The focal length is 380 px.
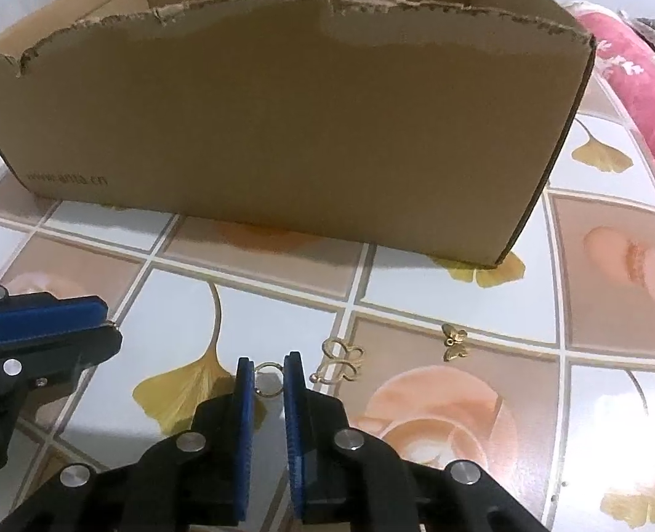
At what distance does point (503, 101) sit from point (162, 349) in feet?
0.513

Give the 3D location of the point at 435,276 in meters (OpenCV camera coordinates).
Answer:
(0.049, 0.005, 0.166)

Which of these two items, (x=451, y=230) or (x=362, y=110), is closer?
(x=362, y=110)

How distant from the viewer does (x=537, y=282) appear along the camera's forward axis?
162 mm

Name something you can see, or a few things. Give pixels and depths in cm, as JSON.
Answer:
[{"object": "smaller gold butterfly stud", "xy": [454, 338], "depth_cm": 14.7}, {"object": "big open cardboard box", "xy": [269, 116], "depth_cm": 12.6}]

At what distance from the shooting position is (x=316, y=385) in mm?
137

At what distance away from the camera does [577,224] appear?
177mm

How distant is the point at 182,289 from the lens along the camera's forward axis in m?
0.161

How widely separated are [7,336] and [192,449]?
0.333 feet

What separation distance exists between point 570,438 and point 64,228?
0.280 metres

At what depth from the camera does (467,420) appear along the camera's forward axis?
0.128 metres

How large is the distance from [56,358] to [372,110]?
0.141 metres

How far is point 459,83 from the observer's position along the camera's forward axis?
0.101 meters

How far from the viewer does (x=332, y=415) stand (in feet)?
0.303

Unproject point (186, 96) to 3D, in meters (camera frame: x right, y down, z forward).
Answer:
(-0.050, -0.063, 0.122)

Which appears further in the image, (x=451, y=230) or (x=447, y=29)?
(x=451, y=230)

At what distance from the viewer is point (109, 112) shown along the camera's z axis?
13.3 centimetres
